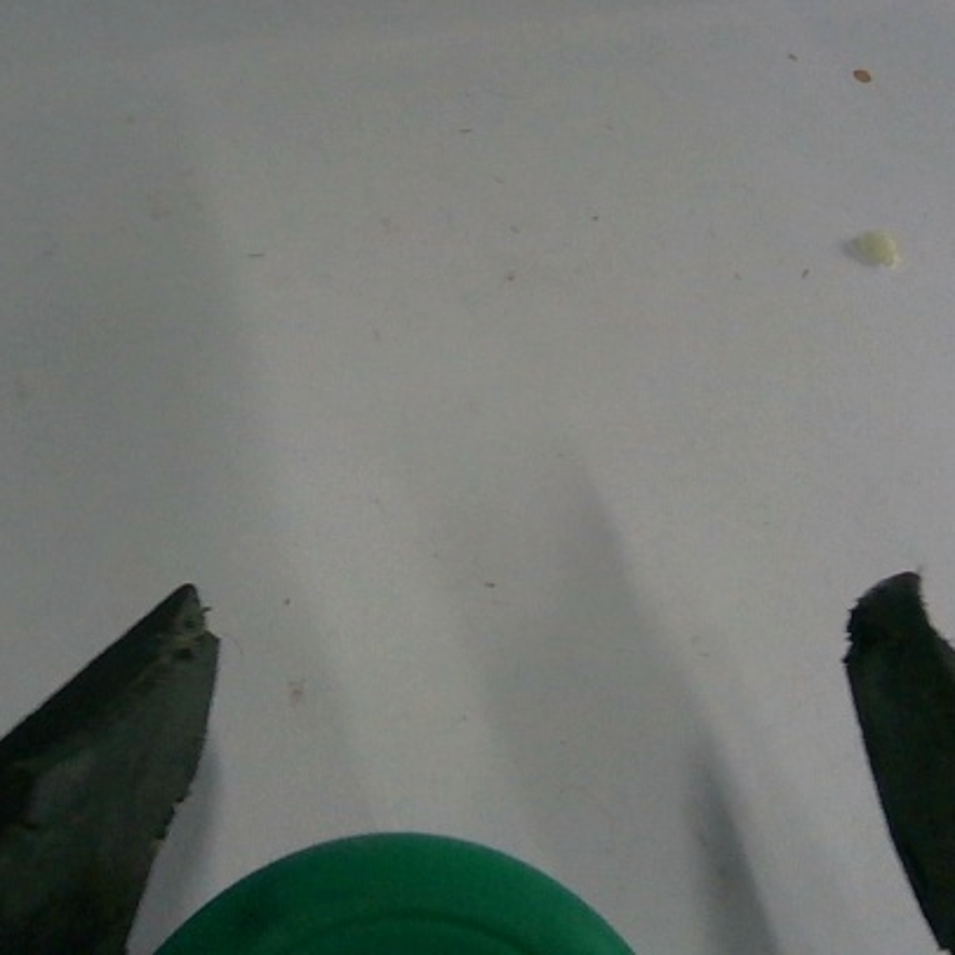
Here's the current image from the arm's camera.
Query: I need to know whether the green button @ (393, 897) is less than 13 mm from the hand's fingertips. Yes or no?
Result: no
